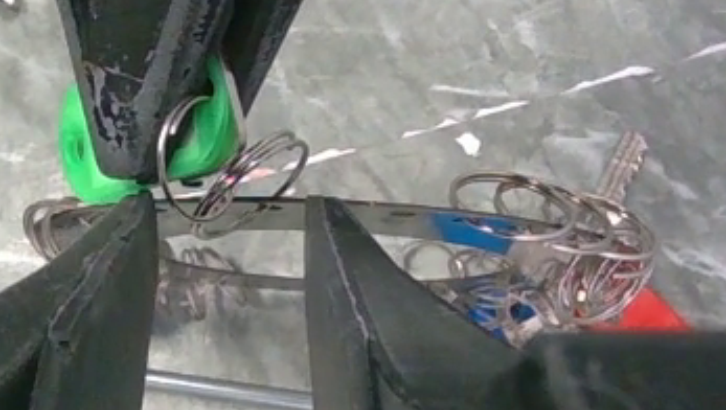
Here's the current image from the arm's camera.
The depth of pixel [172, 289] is 300 mm.
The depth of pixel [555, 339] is 36 mm.
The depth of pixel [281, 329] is 293 mm.
